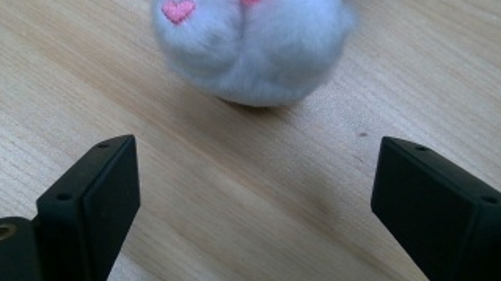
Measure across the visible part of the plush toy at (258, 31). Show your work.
True size ≈ 4.4 cm
Edges: (156, 31), (347, 31)
Apparent size = 347 - 156 = 191 px
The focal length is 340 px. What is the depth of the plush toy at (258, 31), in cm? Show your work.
Depth = focal length × true size / apparent size = 340 × 4.4 / 191 = 7.8 cm
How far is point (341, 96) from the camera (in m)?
0.125
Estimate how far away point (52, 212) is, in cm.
6.3
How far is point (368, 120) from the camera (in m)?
0.124
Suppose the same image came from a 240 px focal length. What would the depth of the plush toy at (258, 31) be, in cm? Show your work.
Depth = focal length × true size / apparent size = 240 × 4.4 / 191 = 5.5 cm
